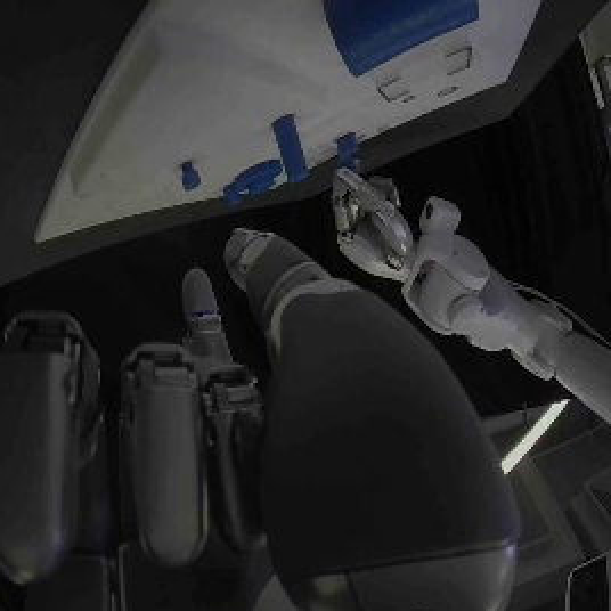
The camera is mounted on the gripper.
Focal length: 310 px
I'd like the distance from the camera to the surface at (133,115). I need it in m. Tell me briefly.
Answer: The camera sees the surface at (133,115) at a depth of 0.112 meters.
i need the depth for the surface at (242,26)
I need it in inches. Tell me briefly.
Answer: The surface at (242,26) is at a depth of 4.4 inches.
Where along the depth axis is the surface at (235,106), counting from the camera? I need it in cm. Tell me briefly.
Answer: The camera is separated from the surface at (235,106) by 15.4 centimeters.
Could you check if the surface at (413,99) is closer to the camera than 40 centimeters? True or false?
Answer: true
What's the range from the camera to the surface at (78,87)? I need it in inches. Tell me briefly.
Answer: The camera sees the surface at (78,87) at a depth of 4.0 inches.
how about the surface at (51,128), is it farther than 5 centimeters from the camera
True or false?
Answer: true
